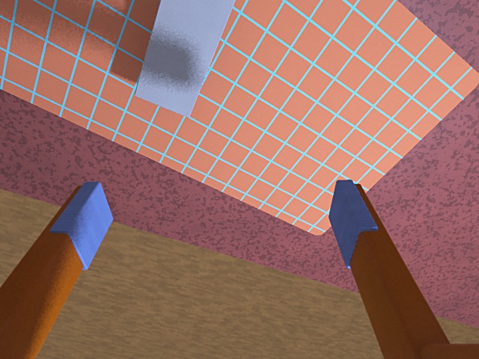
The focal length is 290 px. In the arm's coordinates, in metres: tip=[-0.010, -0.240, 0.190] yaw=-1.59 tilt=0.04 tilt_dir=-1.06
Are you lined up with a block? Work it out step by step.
Block: pixel (181, 51)
Going straight down, the gripper lands at: (223, 91)
Offset right in the picture ≈ -0.027 m
Offset up in the picture ≈ 0.039 m
Picture right, in the arm's axes = (cos(yaw), sin(yaw)) = (cos(-1.59), sin(-1.59)) = (-0.019, -1.000)
Picture up, in the arm's axes = (-sin(yaw), cos(yaw)) = (1.000, -0.019)
Move = offset right × picture right + offset up × picture up = -0.027 × (-0.019, -1.000) + 0.039 × (1.000, -0.019) = (0.040, 0.026) m
Target = tip + move = (-0.010, -0.240) + (0.040, 0.026) = (0.030, -0.214) m
Distance to move = √(0.040² + 0.026²) = 0.048 m
Lined up (within 0.02 m)? 0.048 ≥ 0.02, so no
